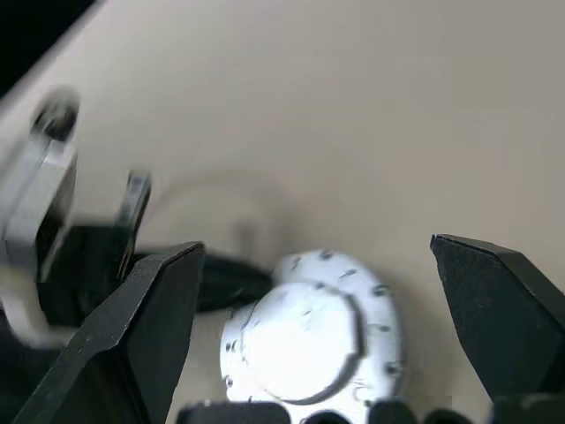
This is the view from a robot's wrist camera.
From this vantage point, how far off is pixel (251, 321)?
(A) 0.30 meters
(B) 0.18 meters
(B)
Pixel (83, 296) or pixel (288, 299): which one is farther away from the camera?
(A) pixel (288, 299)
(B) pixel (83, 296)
(A)
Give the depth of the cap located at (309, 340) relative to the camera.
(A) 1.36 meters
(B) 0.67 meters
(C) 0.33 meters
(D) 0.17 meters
(D)
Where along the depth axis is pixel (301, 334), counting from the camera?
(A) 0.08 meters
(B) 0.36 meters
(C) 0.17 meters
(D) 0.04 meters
(C)
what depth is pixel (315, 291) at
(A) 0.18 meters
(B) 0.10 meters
(A)
